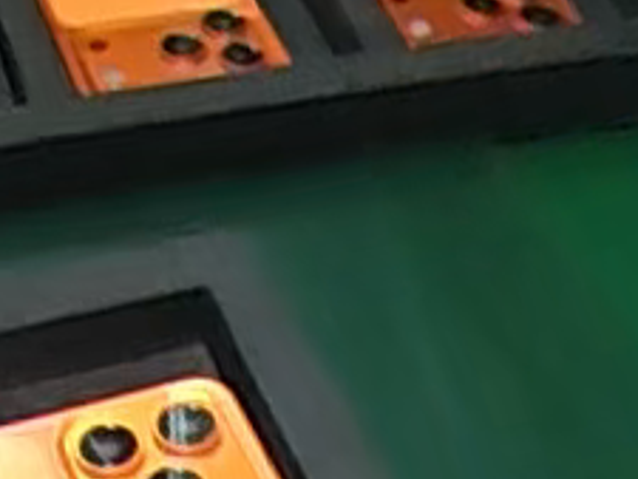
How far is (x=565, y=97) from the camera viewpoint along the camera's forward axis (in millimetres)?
606

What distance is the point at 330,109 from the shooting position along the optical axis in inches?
22.62

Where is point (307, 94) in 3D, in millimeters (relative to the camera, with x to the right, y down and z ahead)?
(-4, -47, 570)

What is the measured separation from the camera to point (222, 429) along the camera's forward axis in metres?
0.424

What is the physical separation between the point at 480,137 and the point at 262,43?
82 mm

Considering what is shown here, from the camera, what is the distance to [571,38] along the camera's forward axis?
0.611m

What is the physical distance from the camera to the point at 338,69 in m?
0.578

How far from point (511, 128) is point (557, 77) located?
0.075ft

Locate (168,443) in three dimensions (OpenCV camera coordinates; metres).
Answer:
(-0.037, 0.050, 0.420)

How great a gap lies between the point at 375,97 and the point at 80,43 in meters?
0.102

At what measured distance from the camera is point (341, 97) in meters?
0.576

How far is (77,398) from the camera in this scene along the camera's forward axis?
436mm

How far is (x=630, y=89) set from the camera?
612 millimetres

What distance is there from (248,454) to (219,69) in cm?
20.4

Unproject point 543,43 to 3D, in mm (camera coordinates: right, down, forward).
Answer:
(76, -67, 607)

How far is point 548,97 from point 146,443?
239mm

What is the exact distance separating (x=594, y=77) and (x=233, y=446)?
241 millimetres

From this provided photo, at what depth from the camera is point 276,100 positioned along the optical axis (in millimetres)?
567
